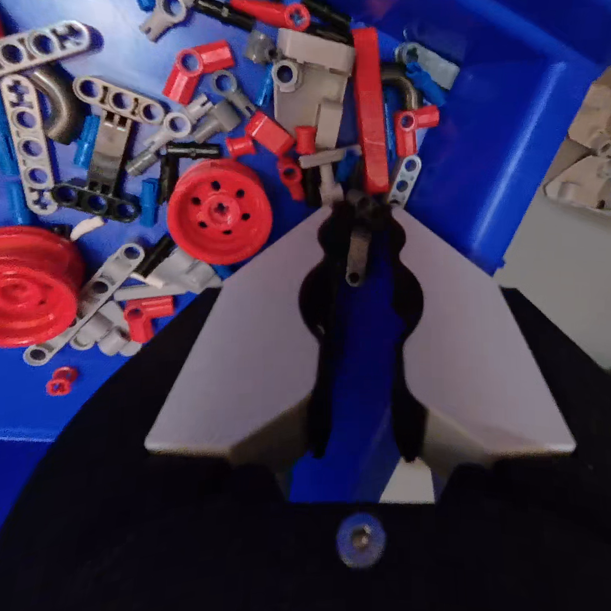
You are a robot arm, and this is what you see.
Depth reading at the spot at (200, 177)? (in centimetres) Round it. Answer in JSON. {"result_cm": 13}
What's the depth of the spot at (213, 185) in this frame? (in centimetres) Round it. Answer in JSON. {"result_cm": 13}
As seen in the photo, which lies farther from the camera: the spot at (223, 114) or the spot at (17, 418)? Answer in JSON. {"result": "spot at (17, 418)"}
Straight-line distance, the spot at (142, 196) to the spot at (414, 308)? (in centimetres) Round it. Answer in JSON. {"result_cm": 9}
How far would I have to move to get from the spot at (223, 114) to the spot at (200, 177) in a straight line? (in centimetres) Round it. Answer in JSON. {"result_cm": 2}
